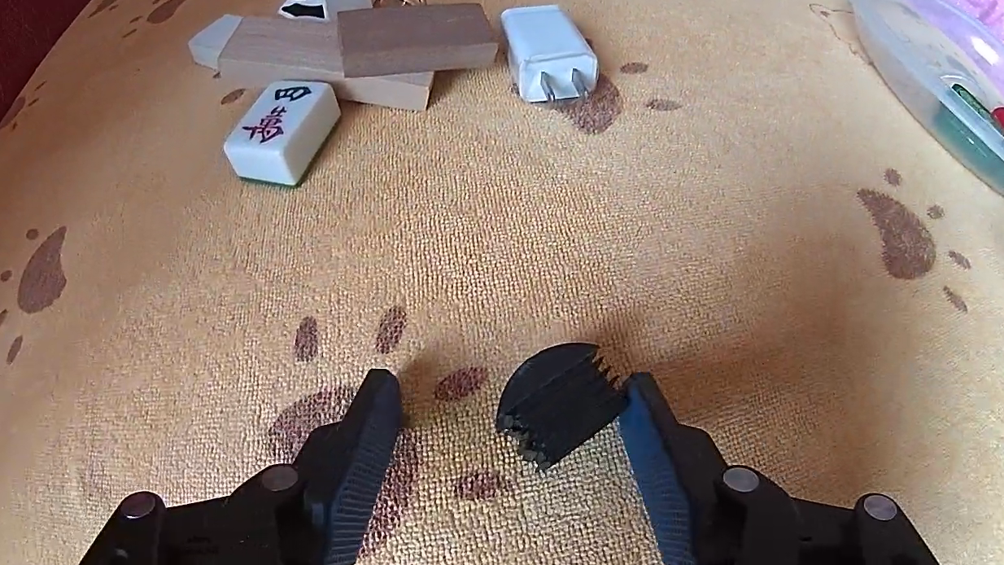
i wonder if the black ridged plug is wider than 1 cm Yes
Estimate the real-world distance between the mahjong tile @ (283, 135) and the orange paw-print cloth @ (588, 221). (Unit: cm) Digits only. 10.6
Could you tell me how far apart the white charger @ (547, 54) and the black ridged plug @ (561, 405) really are (cm)? Digits only. 12.6
